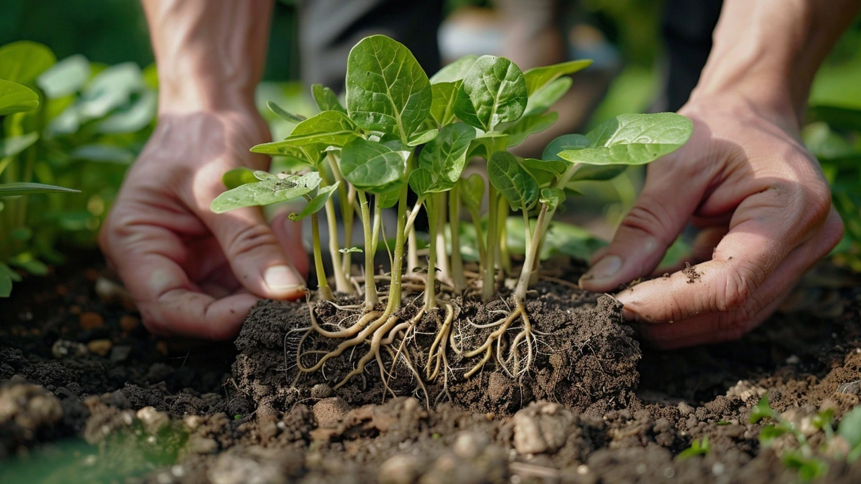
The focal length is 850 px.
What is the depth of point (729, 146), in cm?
43.3
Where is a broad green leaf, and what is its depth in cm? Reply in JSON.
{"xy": [633, 138], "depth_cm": 36.5}
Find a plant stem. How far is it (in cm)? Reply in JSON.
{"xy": [368, 254], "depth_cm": 38.7}
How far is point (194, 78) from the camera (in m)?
0.51
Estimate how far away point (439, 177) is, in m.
0.37
